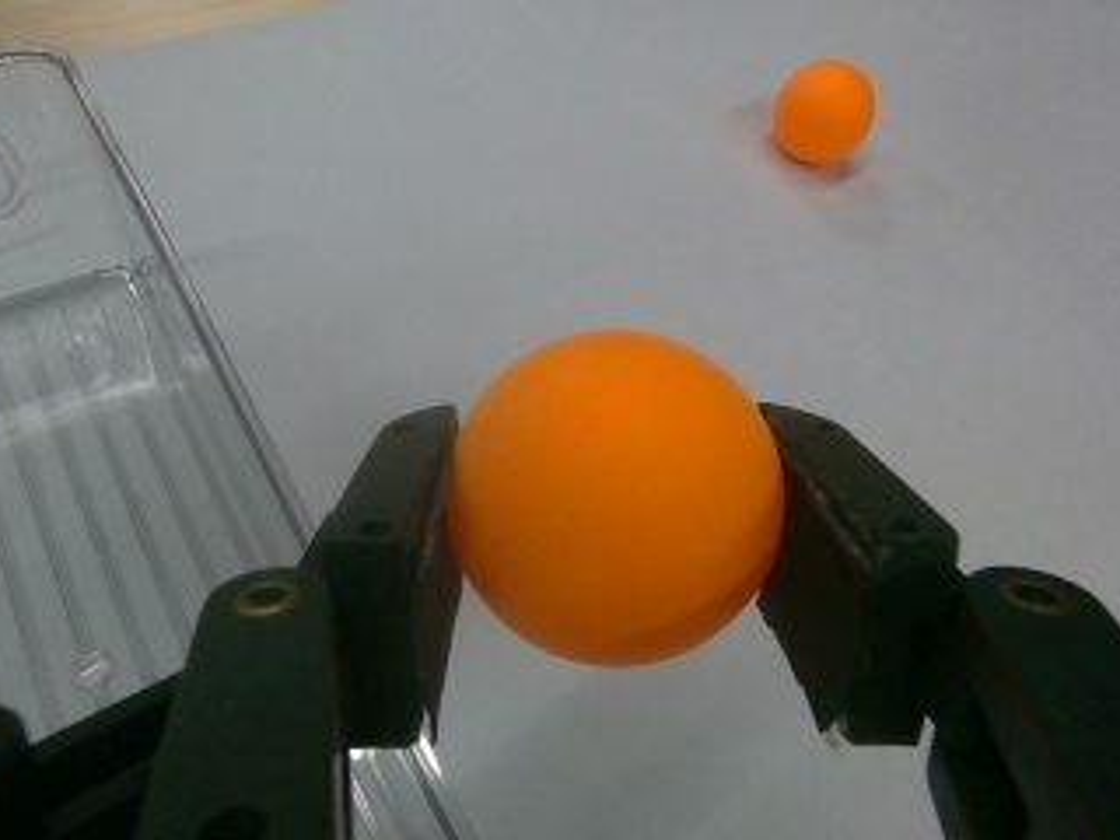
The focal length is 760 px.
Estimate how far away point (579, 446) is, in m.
0.066
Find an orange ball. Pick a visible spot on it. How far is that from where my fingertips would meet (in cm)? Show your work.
Where the fingertips would meet: at (597, 470), depth: about 11.4 cm
Orange ball: at (827, 99), depth: about 29.8 cm
Forward = object depth - fingertip depth = 29.8 - 11.4 = 18.4 cm
Right of the fingertips: about 10.7 cm
Down from the fingertips: about -13.4 cm
Straight-line distance = sqrt(forward^2 + right^2 + down^2) = sqrt(18.4^2 + 10.7^2 + (-13.4)^2) = 25.2 cm
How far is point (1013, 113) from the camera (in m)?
0.372
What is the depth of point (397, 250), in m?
0.264
